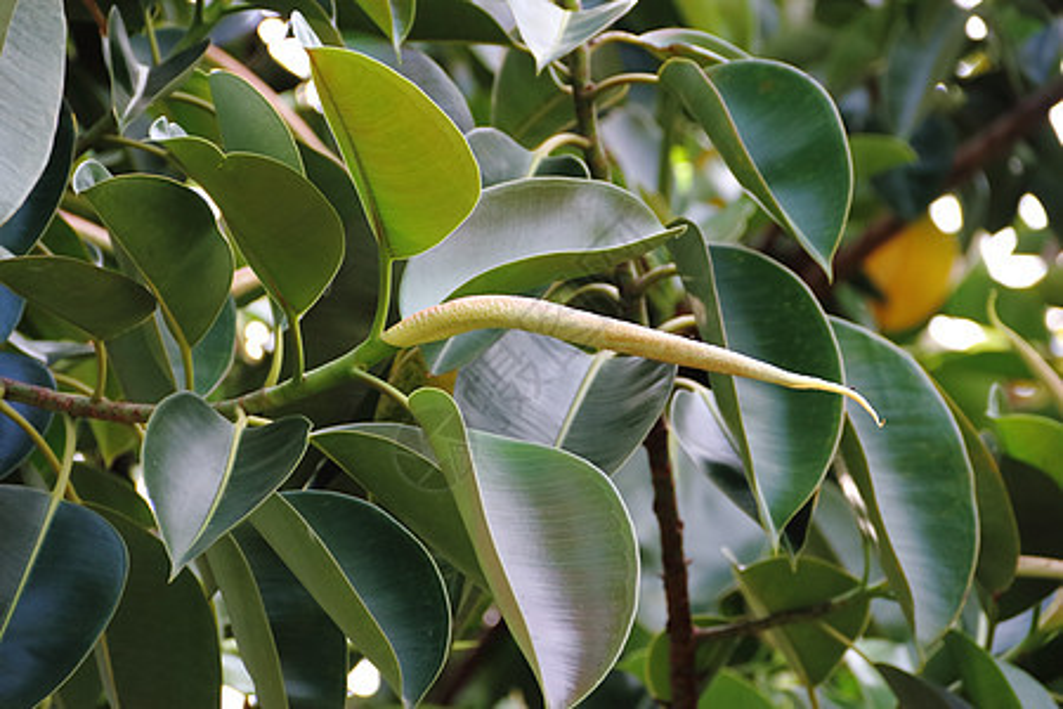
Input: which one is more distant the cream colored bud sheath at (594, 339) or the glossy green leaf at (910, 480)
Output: The glossy green leaf.
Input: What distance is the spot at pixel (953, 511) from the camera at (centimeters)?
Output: Roughly 81 centimeters.
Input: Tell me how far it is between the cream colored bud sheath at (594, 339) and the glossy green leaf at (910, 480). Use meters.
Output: Roughly 0.24 meters.
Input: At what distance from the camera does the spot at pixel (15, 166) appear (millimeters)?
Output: Roughly 650 millimeters.
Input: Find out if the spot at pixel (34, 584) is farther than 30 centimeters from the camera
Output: Yes.
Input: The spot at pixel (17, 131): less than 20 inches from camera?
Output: No.
